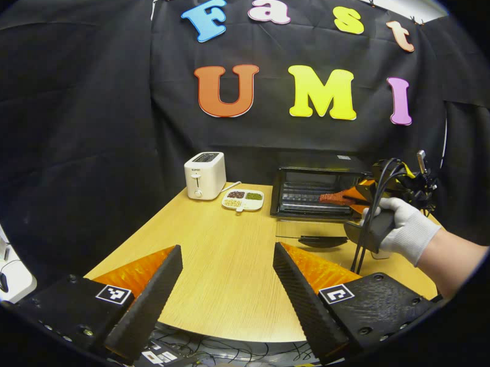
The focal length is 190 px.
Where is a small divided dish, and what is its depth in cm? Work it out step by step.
Location: (241, 199)
Opposite edges: (221, 200), (263, 200)
Size in the image = 263 − 221 = 42 px
Physical size ≈ 14.9 cm
Depth = focal length × physical size / size in the image = 190 × 14.9 / 42 = 67.4 cm
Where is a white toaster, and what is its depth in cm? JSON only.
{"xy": [204, 172], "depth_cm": 67.3}
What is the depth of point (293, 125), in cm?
81.8
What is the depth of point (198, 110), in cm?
87.1
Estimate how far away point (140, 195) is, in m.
0.862
